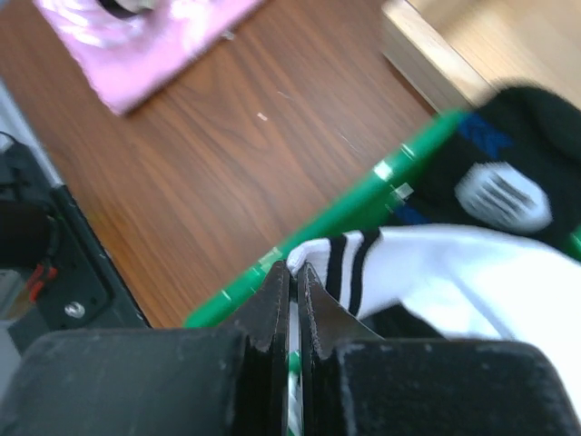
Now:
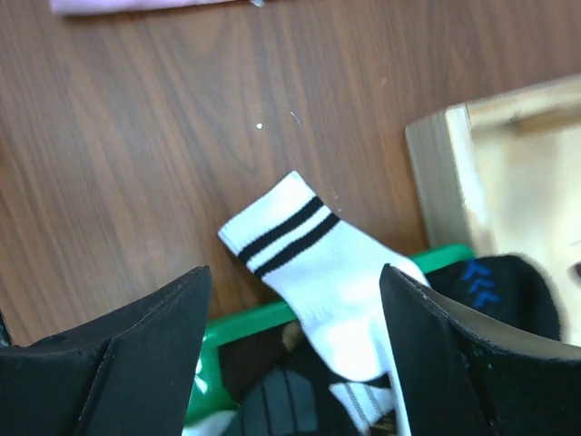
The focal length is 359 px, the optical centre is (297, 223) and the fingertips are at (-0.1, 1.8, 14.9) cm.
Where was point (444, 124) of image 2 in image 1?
[389, 21]
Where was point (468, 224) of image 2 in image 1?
[460, 90]
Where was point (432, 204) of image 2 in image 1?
[433, 97]
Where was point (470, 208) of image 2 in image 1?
[452, 75]
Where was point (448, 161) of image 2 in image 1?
[412, 50]
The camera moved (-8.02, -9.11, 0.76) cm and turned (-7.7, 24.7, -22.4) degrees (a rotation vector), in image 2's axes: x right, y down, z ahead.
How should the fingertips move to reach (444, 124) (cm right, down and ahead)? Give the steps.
Same point in image 1: (389, 21)
Lens distortion: small
Without the rotation = (389, 21) rotated by (7.7, -24.7, 22.4) degrees = (318, -9)
Parallax in y = -9 - 124 = -133 px
Pixels from centre = -9 - 223 = -232 px
Depth = (focal length * move down - pixels from centre * move ahead) / parallax = (359 * (-9.11) - (-232) * 0.76) / (-133) = (-3270.49 - (-176.32)) / (-133) = -3094.17 / (-133) = 23.3 cm
Right of the camera = (x - centre x) * depth / focal length = (444 - 297) * 23.3 / 359 = 9.5 cm
Down from the camera = (y - centre y) * depth / focal length = (124 - 223) * 23.3 / 359 = -6.4 cm
Offset = (right, down, depth) - fingertips = (9.5, -6.4, 23.3) - (-0.1, 1.8, 14.9) = (9.6, -8.2, 8.4) cm
Between the fingers? no
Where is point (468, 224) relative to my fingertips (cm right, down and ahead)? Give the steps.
Same point in image 1: (460, 90)
Lens distortion: small
Without the rotation = (460, 90) rotated by (7.7, -24.7, 22.4) degrees = (345, 92)
Parallax in y = 92 - 224 = -132 px
Pixels from centre = 92 - 223 = -131 px
Depth = (focal length * move down - pixels from centre * move ahead) / parallax = (359 * (-9.11) - (-131) * 0.76) / (-132) = (-3270.49 - (-99.56)) / (-132) = -3170.93 / (-132) = 24.0 cm
Right of the camera ~ 11.6 cm
Down from the camera ~ 0.1 cm
Offset = (right, down, depth) - fingertips = (11.6, 0.1, 24.0) - (-0.1, 1.8, 14.9) = (11.7, -1.7, 9.1) cm
Between the fingers? no
